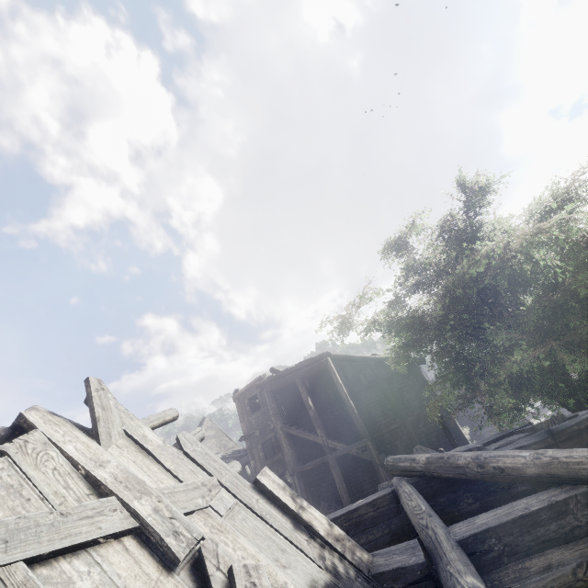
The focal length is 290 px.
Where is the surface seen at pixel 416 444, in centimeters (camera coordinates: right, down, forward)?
(748, 916, 1792)

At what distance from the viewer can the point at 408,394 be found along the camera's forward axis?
1927 cm

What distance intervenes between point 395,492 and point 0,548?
21.0 ft

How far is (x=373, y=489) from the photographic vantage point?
58.1 ft

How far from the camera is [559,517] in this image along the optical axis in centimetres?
366

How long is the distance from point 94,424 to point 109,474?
2.71 feet

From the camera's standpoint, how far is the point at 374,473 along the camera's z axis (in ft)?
58.9

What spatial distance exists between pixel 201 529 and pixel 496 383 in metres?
7.98

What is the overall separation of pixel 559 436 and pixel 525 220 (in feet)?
27.1

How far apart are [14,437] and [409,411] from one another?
64.4 feet

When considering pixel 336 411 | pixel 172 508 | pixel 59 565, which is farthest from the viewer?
pixel 336 411

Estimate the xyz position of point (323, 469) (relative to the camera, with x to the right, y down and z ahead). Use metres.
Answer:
(1.89, 11.16, 18.66)

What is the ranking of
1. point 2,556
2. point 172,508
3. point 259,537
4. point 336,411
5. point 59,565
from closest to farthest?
1. point 2,556
2. point 59,565
3. point 172,508
4. point 259,537
5. point 336,411

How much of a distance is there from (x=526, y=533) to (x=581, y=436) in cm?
355

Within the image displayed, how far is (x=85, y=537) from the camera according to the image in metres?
2.51

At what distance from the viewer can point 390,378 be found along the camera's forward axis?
1994 centimetres

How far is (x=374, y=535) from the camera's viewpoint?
5820mm

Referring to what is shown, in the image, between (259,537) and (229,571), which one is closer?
(229,571)

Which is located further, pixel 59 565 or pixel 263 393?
pixel 263 393

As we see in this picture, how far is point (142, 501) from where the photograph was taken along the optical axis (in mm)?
3037

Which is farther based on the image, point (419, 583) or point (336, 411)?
point (336, 411)

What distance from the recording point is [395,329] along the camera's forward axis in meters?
12.7

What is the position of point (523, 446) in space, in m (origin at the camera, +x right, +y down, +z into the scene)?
(4.64, 3.10, 5.96)
